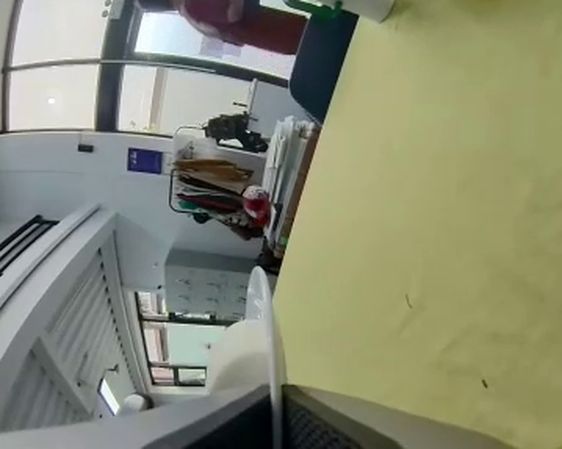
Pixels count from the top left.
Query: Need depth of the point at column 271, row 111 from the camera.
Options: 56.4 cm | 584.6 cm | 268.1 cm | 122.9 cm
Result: 268.1 cm
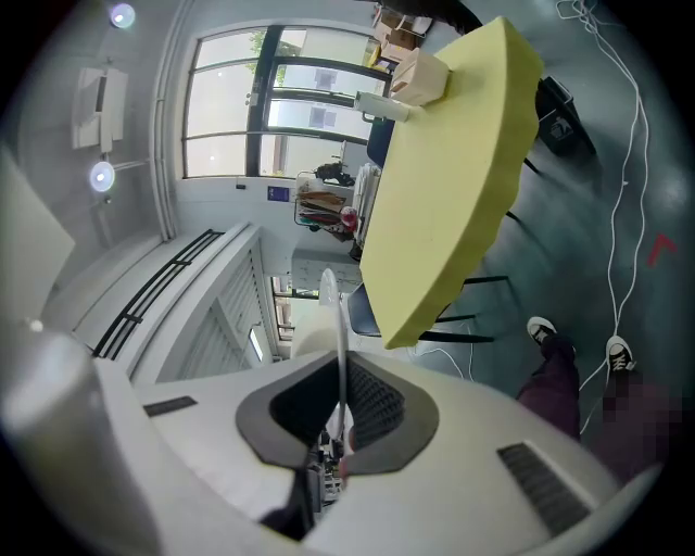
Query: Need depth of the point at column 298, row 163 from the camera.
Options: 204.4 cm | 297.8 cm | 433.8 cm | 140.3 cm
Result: 297.8 cm
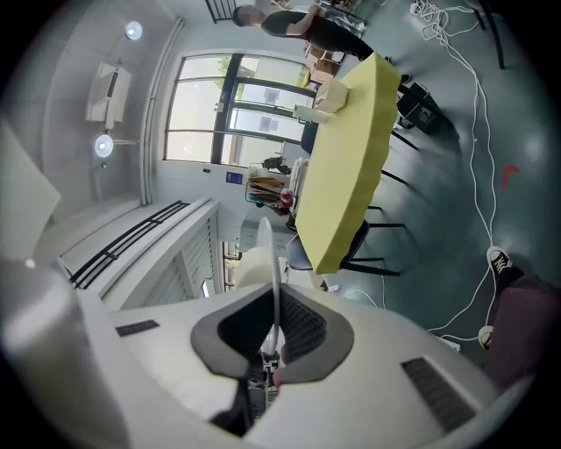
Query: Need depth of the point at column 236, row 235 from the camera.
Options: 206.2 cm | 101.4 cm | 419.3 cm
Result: 419.3 cm
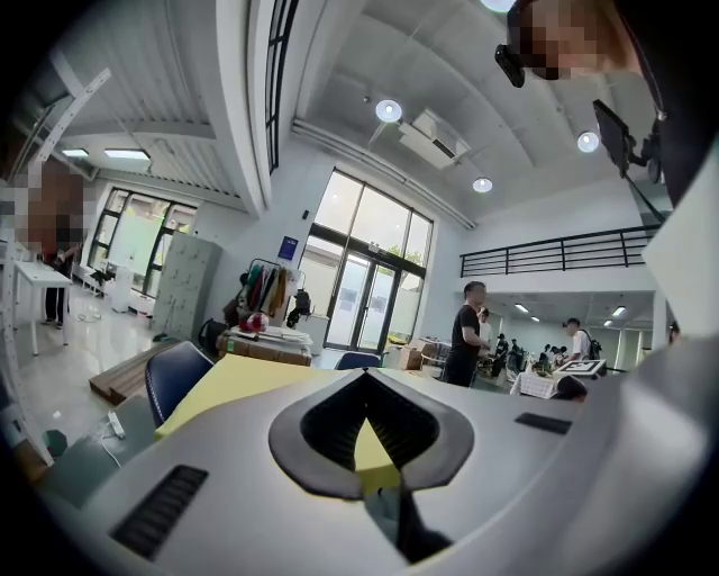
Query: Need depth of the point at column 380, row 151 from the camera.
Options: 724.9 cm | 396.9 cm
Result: 396.9 cm
